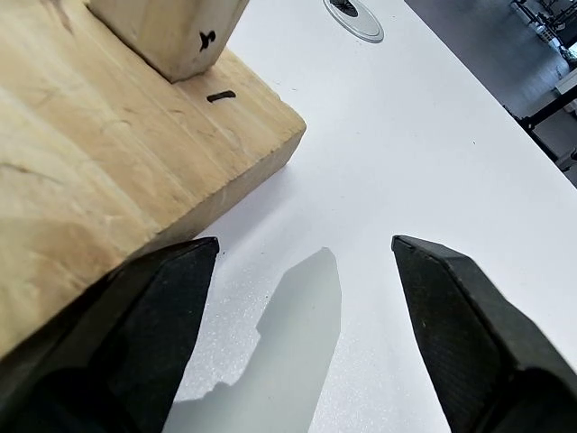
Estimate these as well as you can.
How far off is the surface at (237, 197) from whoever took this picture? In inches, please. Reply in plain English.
The depth of the surface at (237, 197) is 4.3 in.
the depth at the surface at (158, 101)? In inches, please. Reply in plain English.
From the lens, the surface at (158, 101) is about 3.5 in away.
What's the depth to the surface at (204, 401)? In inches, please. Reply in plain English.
The camera is separated from the surface at (204, 401) by 3.1 in.
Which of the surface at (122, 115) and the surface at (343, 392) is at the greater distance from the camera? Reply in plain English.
Of the two, the surface at (122, 115) and the surface at (343, 392), the farther is the surface at (343, 392).
